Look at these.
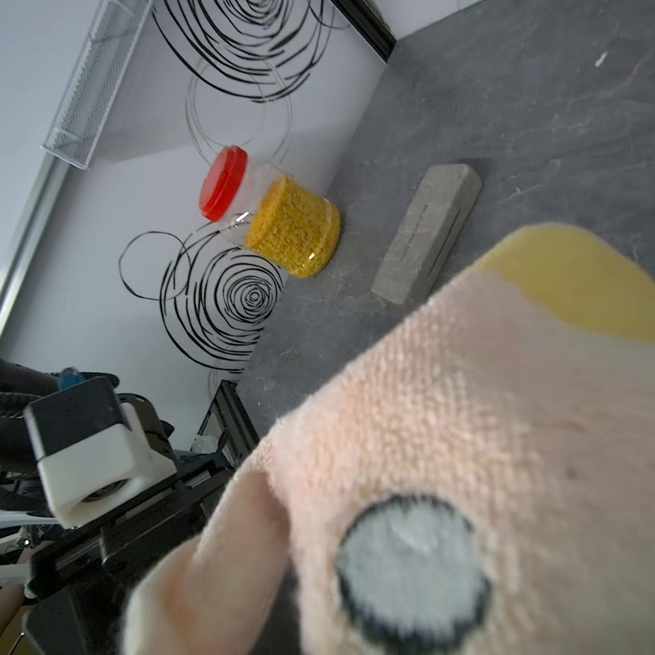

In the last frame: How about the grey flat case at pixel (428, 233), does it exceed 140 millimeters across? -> no
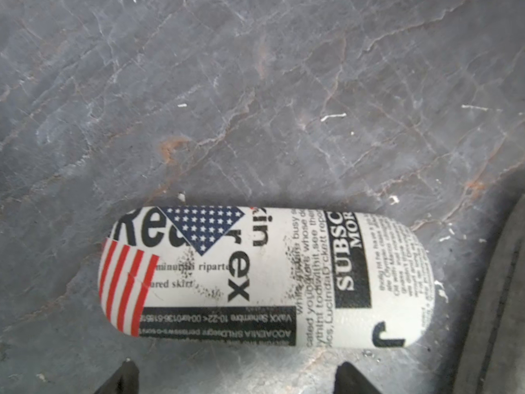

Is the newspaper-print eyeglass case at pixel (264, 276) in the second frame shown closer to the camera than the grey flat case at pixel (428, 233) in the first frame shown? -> yes
